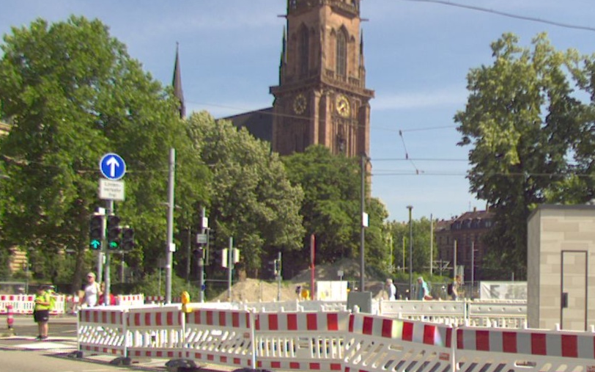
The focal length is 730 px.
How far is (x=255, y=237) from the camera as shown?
67.0 meters

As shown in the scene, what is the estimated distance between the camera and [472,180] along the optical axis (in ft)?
172

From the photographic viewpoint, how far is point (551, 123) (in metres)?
55.1

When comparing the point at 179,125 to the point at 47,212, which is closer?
the point at 47,212

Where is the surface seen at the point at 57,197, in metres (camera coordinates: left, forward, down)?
(15.80, 51.67, 0.88)

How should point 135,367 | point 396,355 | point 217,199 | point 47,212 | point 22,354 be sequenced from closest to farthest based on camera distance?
point 135,367 → point 396,355 → point 22,354 → point 47,212 → point 217,199

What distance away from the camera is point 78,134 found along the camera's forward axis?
5306 centimetres

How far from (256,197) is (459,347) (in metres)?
55.6

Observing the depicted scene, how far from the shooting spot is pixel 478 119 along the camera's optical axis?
192ft

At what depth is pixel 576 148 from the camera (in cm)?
5773

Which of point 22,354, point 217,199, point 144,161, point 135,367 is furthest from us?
point 217,199

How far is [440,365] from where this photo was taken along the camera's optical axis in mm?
15059

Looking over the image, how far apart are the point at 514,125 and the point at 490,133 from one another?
4120 millimetres

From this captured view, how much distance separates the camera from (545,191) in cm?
4818

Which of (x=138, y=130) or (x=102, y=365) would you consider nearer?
(x=102, y=365)

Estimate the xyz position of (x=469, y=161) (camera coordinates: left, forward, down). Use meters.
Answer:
(-12.96, 54.22, -1.87)

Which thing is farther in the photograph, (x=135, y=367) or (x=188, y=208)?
(x=188, y=208)

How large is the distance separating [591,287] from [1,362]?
1198cm

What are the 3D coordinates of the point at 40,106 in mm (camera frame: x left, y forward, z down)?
(17525, 54569, -5144)

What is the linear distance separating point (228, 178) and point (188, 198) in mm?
8778

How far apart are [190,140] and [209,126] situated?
231 cm

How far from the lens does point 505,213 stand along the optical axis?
53.1m

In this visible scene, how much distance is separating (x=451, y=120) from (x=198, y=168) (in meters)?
20.1
